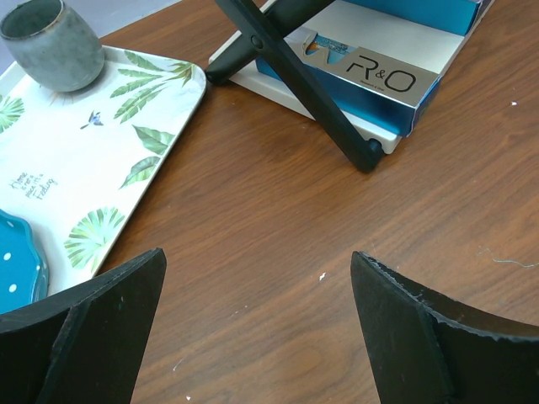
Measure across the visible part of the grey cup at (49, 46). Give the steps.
Real size ~ 9.3 cm
Endpoints: (24, 70), (82, 18)
Size in the image = sqrt((82 - 24)**2 + (70 - 18)**2) = 78 px
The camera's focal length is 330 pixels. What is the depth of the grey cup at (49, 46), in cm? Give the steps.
Depth = focal length * real size / size in the image = 330 * 9.3 / 78 = 39.3 cm
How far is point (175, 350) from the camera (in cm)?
28.6
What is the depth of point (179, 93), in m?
0.411
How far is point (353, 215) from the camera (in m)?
0.316
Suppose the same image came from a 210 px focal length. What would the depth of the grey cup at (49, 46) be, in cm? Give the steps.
Depth = focal length * real size / size in the image = 210 * 9.3 / 78 = 25.0 cm
